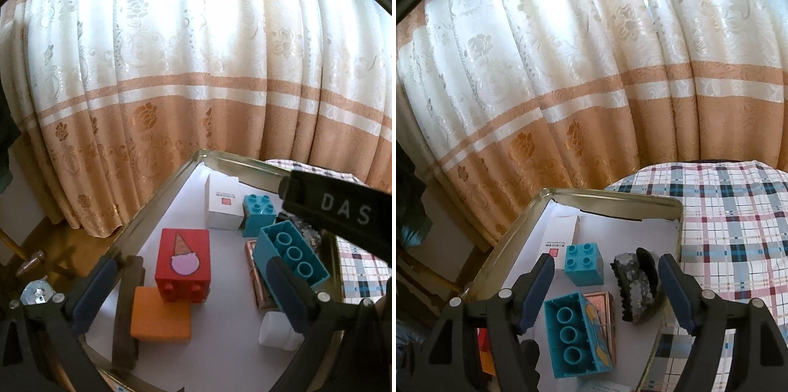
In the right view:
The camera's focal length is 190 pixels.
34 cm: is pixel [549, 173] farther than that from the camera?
Yes.
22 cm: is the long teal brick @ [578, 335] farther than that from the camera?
No.
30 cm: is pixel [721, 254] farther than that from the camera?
No.
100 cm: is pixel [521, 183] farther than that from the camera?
No.
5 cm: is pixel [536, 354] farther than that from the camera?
Yes.
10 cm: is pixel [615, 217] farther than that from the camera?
Yes.
